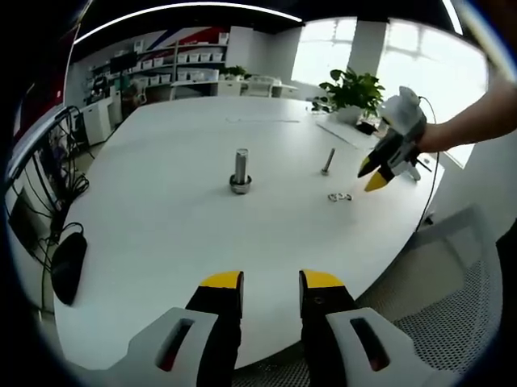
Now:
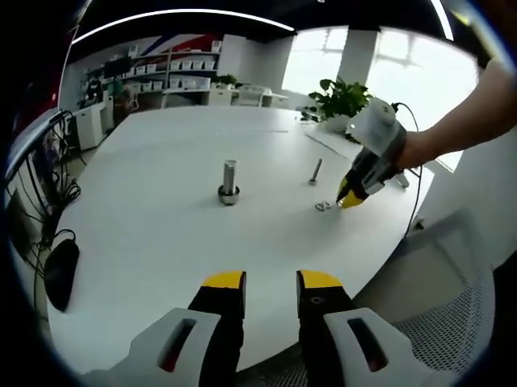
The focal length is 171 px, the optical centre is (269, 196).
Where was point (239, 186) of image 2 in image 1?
[251, 175]
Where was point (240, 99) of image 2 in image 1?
[249, 90]
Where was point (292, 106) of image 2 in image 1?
[302, 97]
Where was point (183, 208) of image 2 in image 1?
[193, 198]
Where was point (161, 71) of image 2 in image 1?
[169, 64]
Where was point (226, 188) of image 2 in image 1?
[238, 177]
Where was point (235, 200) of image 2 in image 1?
[247, 189]
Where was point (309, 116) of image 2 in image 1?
[320, 106]
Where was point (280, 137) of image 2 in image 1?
[291, 127]
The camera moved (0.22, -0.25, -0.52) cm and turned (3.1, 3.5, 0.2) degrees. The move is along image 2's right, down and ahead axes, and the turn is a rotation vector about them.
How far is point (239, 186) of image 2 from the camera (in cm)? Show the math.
Same point in image 1: (251, 175)
Lens distortion: small
With the camera's turn undone = (251, 175) rotated by (-3.1, -3.5, -0.2) degrees = (240, 184)
Disparity in y = 184 - 186 = -2 px, too small to triangulate
Depth by eye ~ 31.5 cm
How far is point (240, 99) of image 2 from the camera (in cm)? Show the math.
Same point in image 1: (249, 90)
Lens distortion: too large to triangulate
Depth by eye ~ 276.0 cm
